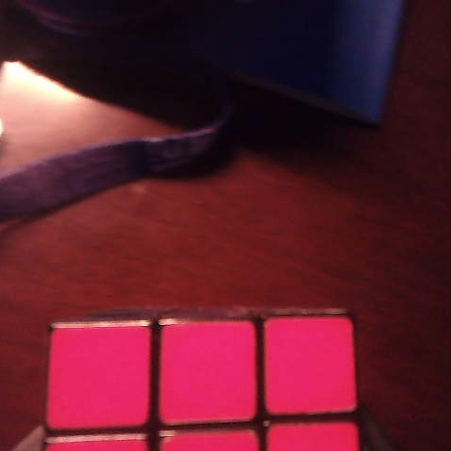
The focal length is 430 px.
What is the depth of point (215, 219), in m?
0.146
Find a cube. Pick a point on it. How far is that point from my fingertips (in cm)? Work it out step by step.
Where the fingertips would meet: at (215, 397), depth ≈ 9.5 cm
Cube: at (100, 361), depth ≈ 7.4 cm
Forward = object depth − fingertip depth = 7.4 − 9.5 = -2.1 cm
Right of the fingertips ≈ -1.8 cm
Down from the fingertips ≈ -1.5 cm
Total distance = √(forward² + right² + down²) = √((-2.1)² + (-1.8)² + (-1.5)²) = 3.1 cm
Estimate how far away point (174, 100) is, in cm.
14.6
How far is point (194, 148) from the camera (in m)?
0.143
